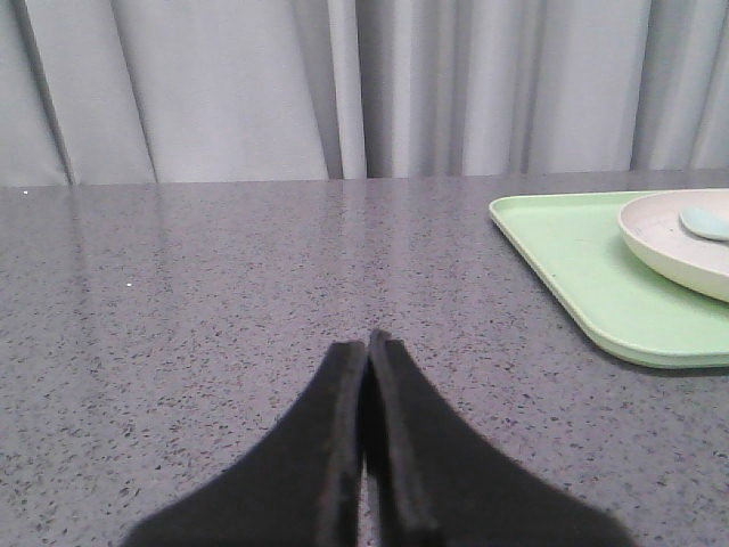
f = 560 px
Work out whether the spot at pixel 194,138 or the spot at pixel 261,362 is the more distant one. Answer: the spot at pixel 194,138
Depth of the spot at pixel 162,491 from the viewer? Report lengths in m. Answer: 0.211 metres
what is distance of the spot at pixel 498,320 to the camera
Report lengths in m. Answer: 0.324 metres
